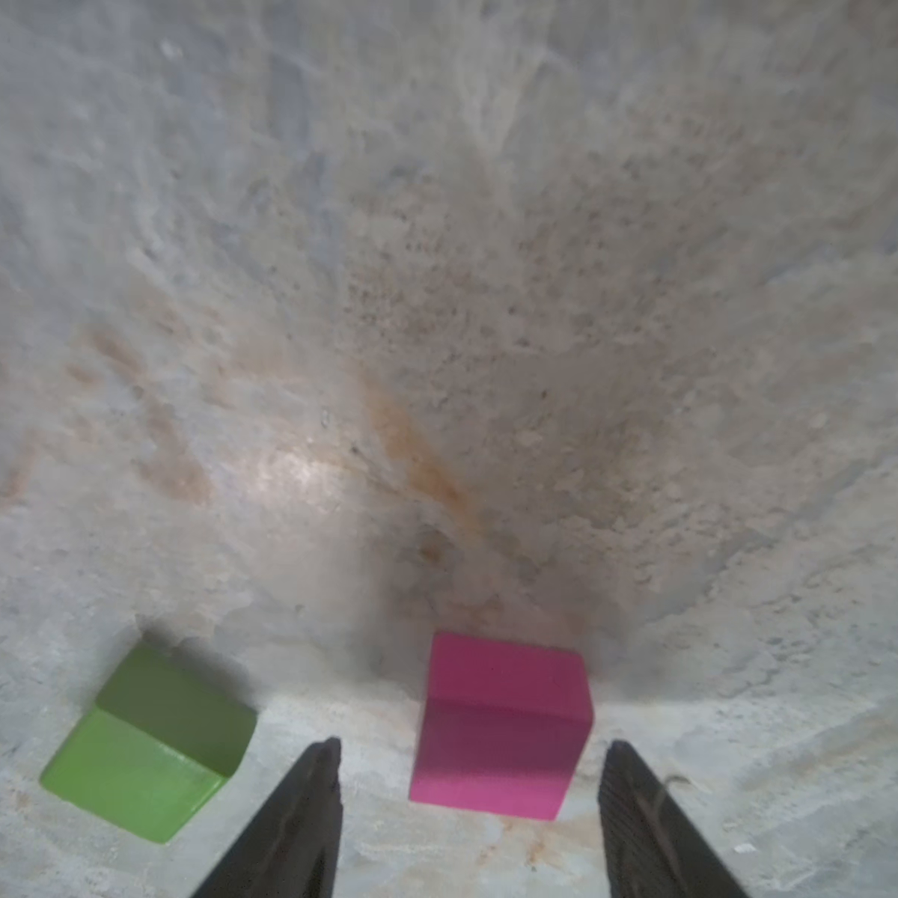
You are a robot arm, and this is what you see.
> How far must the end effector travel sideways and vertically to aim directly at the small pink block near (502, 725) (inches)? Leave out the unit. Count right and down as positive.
(0.2, -0.3)
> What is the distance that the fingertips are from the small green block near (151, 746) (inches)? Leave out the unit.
2.5
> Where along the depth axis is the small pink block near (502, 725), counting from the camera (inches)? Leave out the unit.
3.6
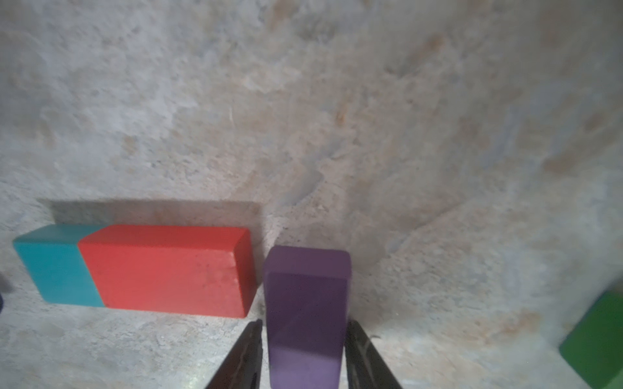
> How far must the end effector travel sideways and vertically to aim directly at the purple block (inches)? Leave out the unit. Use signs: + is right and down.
(0.0, -1.0)
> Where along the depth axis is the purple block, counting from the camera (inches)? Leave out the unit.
2.9
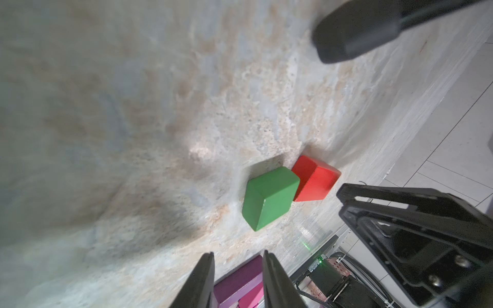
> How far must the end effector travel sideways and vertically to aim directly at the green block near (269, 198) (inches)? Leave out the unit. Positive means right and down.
(0.6, -1.2)
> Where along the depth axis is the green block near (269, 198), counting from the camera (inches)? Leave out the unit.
3.6
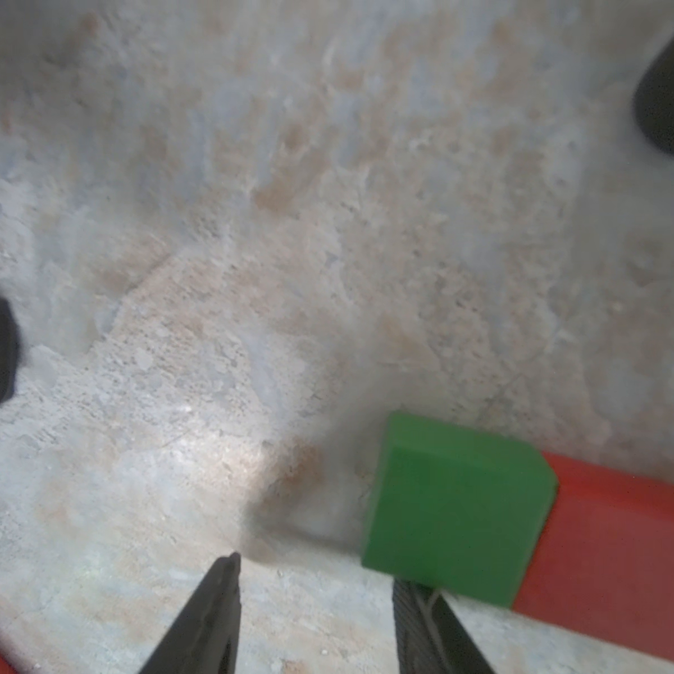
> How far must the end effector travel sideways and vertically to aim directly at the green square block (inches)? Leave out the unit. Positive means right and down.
(1.0, -1.2)
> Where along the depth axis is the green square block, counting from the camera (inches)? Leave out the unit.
2.9
